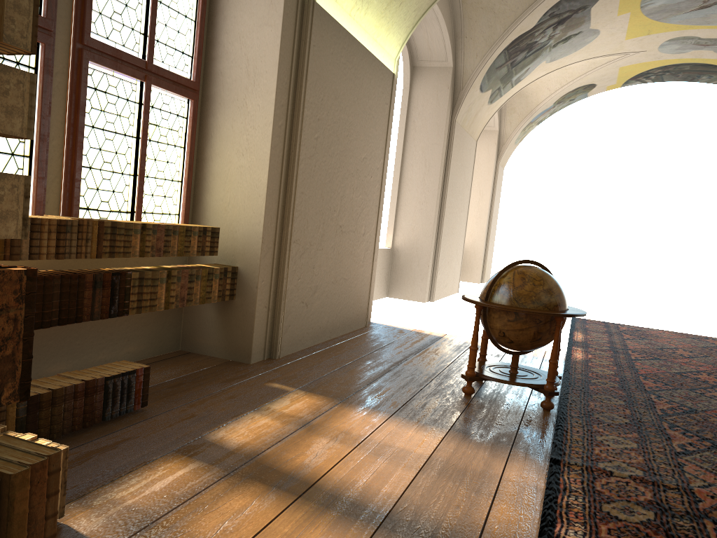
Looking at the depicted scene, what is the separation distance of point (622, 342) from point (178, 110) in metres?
8.60

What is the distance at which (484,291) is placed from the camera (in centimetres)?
648

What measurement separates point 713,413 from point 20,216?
680 centimetres

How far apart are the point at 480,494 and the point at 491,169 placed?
18329 millimetres

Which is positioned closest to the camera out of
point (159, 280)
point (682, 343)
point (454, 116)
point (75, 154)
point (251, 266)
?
point (75, 154)

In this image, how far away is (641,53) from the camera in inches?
703

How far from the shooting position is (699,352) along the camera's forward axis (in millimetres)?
10959

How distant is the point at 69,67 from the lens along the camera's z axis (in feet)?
16.5

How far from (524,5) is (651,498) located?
36.0 feet

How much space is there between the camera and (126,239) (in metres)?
5.00

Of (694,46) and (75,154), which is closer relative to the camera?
(75,154)

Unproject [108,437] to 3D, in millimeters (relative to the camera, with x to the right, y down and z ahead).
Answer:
(-1704, 1065, 4239)

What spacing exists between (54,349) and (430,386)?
3.64 metres

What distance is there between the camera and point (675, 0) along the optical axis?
46.2ft

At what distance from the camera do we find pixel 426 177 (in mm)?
13927

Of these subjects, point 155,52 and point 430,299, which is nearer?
point 155,52

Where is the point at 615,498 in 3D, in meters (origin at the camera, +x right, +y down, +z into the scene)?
(1.69, 1.43, 4.08)

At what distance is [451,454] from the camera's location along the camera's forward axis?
4.62 meters

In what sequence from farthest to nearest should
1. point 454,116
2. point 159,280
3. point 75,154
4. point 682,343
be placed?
point 454,116
point 682,343
point 159,280
point 75,154

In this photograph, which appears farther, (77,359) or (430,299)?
(430,299)

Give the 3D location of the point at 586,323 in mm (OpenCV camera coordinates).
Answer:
(4896, 899, 13335)

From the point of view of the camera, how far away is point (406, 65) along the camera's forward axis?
539 inches

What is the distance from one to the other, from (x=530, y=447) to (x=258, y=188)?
3.70 metres
